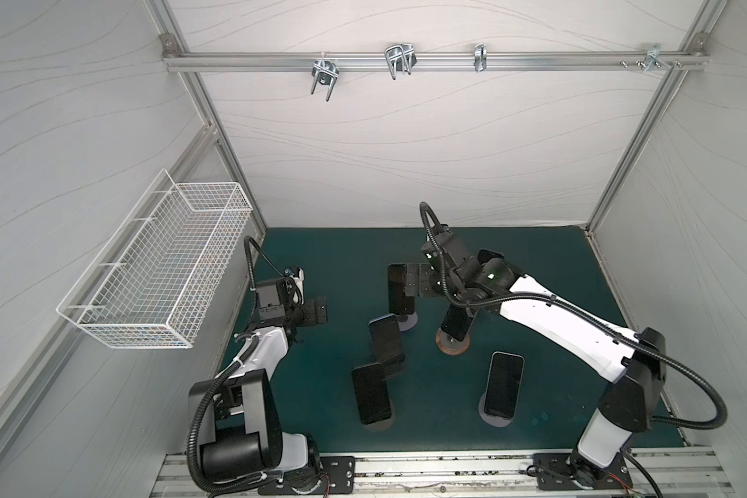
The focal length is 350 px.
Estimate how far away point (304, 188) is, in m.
1.15
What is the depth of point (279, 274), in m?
0.81
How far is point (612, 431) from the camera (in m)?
0.55
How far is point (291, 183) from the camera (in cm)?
112.6
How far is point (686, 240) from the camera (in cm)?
85.5
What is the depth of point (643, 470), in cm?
73.3
